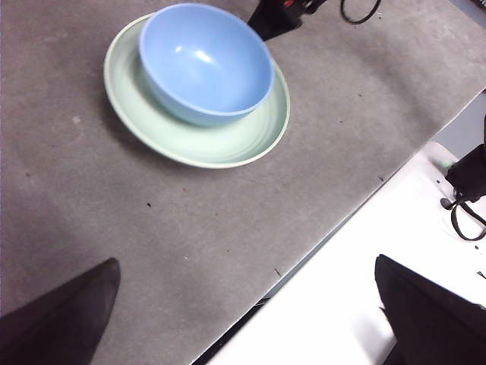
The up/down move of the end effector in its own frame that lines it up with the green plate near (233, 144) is 0.037 m down.
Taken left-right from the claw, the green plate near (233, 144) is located 0.020 m to the left.
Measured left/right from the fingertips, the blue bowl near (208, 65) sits 0.054 m to the left.
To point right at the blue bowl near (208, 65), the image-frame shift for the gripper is up.
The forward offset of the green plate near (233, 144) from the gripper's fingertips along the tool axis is 0.322 m.
